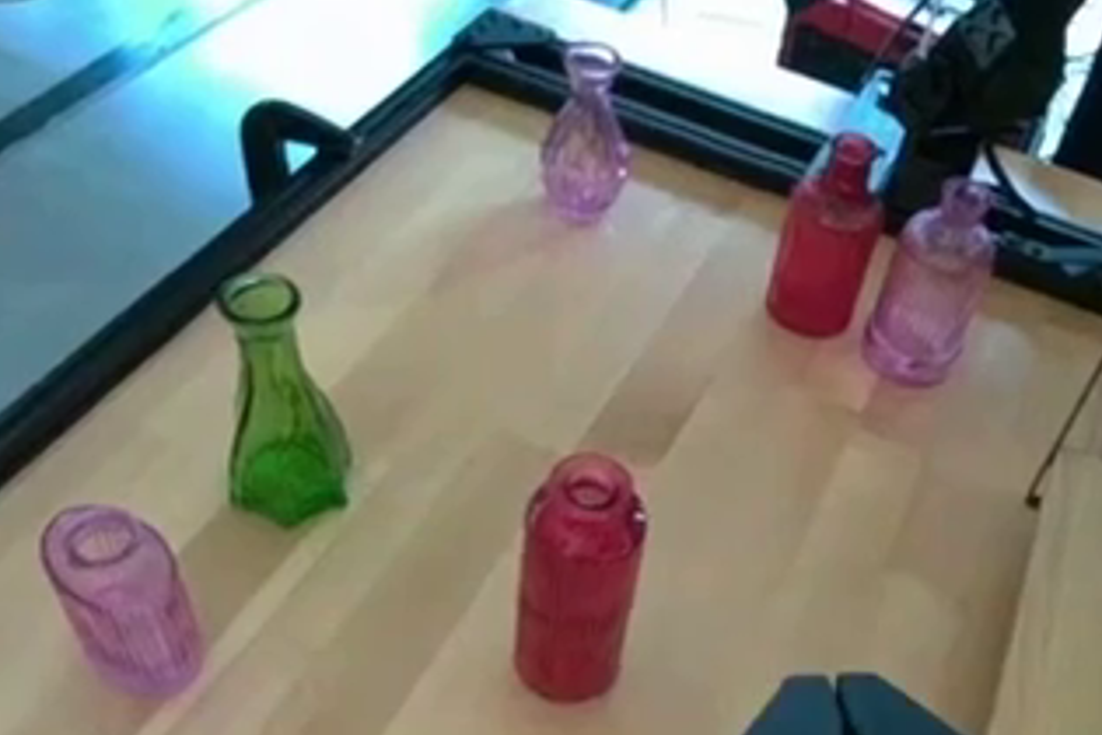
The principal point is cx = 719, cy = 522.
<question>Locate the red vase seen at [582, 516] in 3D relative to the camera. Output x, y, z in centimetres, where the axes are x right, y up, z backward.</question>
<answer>(-5.6, 0.2, -46.3)</answer>
